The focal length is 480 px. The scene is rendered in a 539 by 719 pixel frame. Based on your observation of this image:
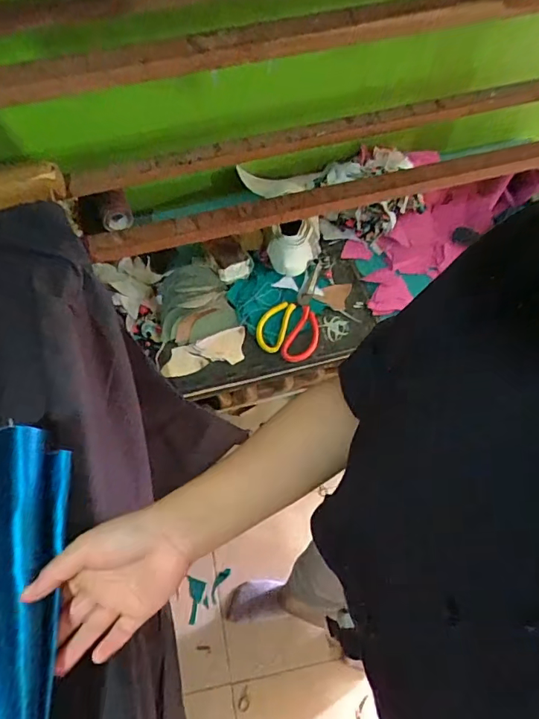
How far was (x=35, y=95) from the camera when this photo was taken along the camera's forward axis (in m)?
0.488

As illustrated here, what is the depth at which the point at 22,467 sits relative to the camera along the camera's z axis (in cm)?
38.3

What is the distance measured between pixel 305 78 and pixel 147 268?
0.449 m

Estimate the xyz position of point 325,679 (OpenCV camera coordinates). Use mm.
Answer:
(136, 773, 1157)

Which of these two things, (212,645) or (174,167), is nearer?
(174,167)

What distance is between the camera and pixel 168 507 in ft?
1.193

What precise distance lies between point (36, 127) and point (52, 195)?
253 millimetres

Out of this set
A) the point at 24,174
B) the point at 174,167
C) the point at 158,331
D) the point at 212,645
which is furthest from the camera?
the point at 212,645

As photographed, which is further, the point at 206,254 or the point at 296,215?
the point at 206,254

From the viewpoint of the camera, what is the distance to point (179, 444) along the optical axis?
1020mm

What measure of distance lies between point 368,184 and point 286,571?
969 millimetres

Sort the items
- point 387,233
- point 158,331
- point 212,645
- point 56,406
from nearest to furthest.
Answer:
1. point 56,406
2. point 158,331
3. point 387,233
4. point 212,645

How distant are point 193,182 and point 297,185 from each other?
0.228 metres

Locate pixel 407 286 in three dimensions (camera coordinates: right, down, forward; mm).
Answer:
(271, -144, 941)

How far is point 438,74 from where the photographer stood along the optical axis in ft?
3.483

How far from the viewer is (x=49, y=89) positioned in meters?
0.479

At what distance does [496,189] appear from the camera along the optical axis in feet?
3.255

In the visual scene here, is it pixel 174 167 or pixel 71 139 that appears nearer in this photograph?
pixel 174 167

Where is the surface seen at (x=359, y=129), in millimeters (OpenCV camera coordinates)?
(152, -385, 804)

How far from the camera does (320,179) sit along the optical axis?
1031 millimetres

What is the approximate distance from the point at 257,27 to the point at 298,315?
1.559 feet

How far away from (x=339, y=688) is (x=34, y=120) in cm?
138.8

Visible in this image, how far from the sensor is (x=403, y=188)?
72.0 centimetres
